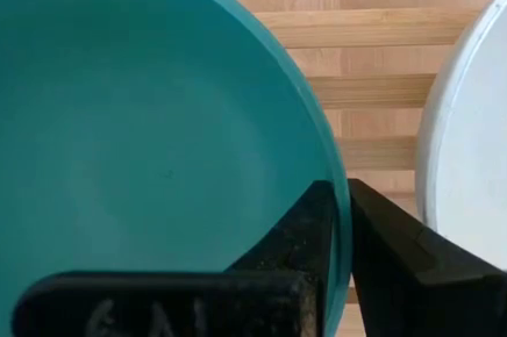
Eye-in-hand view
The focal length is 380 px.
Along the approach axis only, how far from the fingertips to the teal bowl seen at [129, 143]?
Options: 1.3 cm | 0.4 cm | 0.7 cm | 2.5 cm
2.5 cm
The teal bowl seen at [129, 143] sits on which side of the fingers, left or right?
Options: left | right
left
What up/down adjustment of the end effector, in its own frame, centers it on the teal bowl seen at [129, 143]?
Up 0.5 cm
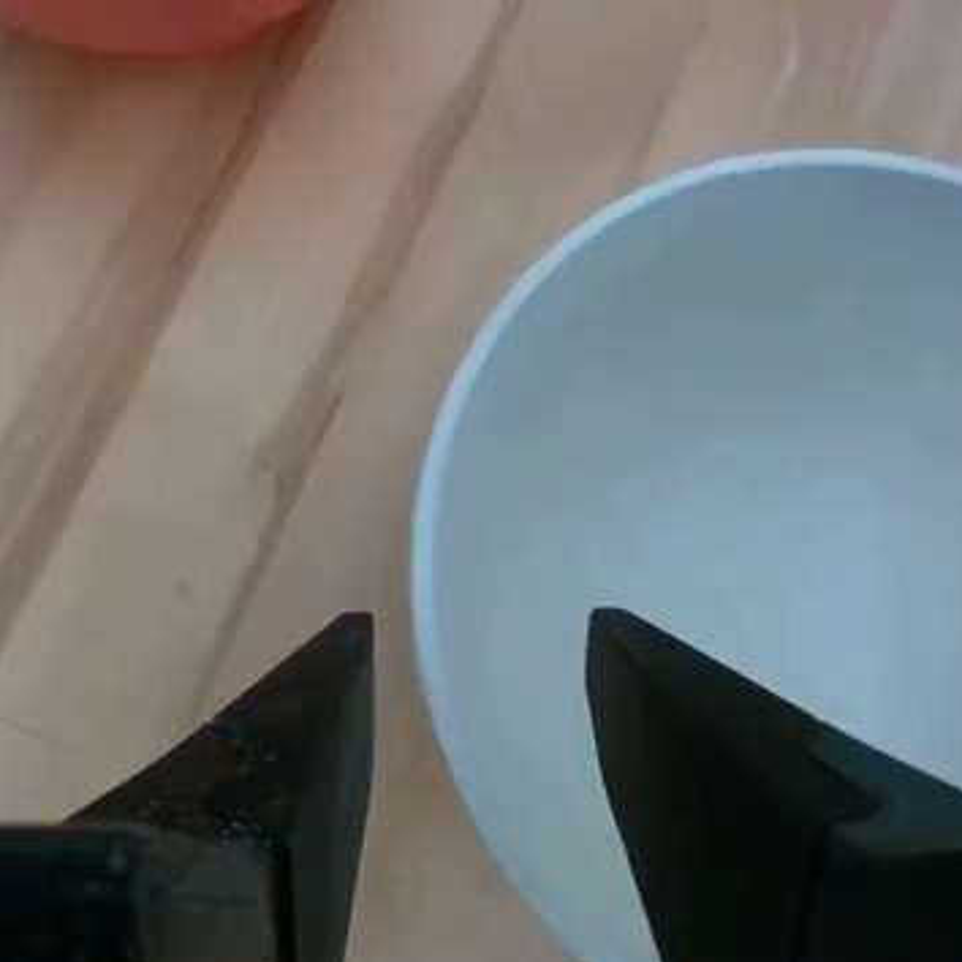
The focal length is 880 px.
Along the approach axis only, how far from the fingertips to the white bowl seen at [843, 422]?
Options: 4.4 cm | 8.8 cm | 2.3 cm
8.8 cm
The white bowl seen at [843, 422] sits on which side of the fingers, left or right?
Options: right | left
right
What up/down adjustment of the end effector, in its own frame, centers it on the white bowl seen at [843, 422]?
Up 0.4 cm
